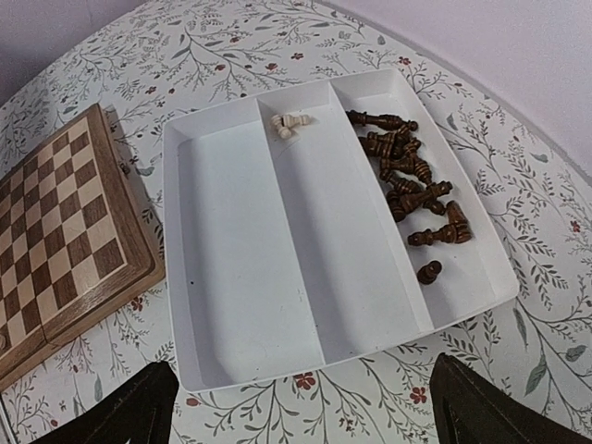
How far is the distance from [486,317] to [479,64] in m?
0.34

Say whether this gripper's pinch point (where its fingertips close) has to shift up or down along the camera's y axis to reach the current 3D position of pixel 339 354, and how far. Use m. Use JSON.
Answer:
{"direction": "down", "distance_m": 0.051}

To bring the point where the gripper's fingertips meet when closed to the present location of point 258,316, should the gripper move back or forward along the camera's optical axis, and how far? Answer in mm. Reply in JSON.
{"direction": "forward", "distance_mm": 151}

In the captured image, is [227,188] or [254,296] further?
[227,188]

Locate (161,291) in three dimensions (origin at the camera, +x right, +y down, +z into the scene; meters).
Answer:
(-0.122, 0.065, 0.261)

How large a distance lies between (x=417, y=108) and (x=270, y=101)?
0.507ft

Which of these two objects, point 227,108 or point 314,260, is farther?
point 227,108

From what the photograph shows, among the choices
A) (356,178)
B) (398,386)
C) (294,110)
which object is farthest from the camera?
(294,110)

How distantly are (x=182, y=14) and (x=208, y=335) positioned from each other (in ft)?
1.92

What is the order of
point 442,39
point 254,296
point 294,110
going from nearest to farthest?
point 254,296, point 294,110, point 442,39

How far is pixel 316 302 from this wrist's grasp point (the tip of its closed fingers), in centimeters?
15.3

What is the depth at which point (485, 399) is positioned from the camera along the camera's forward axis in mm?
63

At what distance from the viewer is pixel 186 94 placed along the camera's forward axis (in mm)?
376

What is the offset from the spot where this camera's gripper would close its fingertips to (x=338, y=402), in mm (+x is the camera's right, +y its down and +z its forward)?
(29, 86, 117)

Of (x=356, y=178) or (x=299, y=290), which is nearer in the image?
(x=299, y=290)

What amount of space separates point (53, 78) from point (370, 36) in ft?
2.04

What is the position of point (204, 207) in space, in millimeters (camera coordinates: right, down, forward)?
(-89, -12, 294)

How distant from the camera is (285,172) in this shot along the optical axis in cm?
30.4

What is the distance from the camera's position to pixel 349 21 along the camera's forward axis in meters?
0.43

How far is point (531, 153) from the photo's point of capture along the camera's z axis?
294 mm

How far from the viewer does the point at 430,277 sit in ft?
0.76

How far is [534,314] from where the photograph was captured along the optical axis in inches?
8.65

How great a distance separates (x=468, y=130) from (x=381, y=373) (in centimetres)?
27.2

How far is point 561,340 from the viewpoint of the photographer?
0.20 metres

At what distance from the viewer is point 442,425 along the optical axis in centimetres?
8.3

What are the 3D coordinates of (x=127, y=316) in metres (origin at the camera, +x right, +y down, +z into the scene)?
(-0.157, 0.089, 0.252)

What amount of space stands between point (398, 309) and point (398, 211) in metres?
0.08
